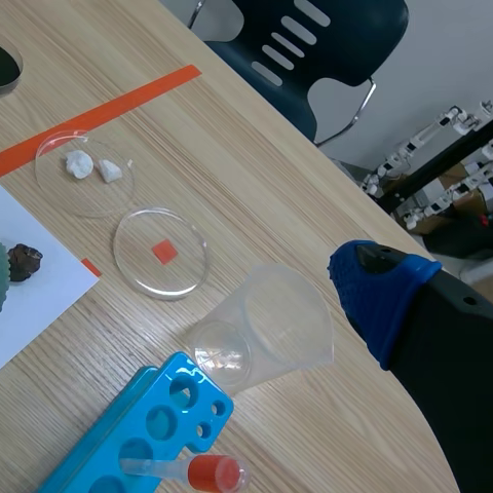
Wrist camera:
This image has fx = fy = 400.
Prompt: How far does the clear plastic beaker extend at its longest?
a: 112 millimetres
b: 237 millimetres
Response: a

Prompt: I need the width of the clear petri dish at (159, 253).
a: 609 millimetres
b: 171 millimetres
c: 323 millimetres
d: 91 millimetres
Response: d

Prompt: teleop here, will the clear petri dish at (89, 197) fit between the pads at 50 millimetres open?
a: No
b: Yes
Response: a

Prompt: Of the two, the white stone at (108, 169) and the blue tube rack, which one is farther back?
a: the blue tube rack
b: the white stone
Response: b

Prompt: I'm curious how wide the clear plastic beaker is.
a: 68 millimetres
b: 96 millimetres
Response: a

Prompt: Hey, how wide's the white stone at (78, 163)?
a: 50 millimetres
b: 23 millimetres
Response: b

